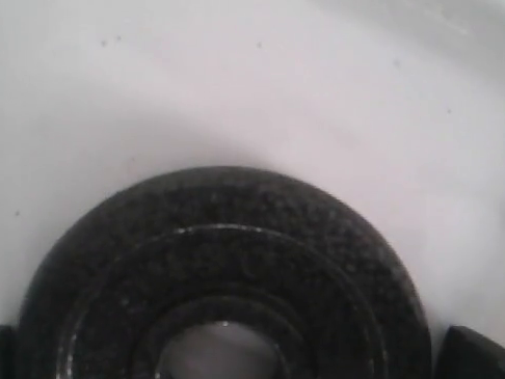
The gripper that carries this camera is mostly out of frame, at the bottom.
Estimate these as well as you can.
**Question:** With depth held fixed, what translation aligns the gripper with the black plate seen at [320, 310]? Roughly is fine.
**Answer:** Right by 17 millimeters; up by 20 millimeters.

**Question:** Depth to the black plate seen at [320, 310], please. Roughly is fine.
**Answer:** 103 millimeters.

